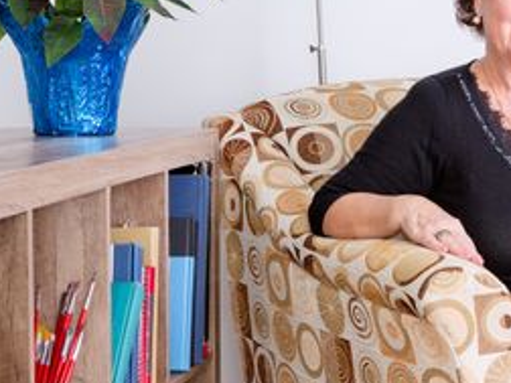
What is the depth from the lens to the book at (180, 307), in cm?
273.1
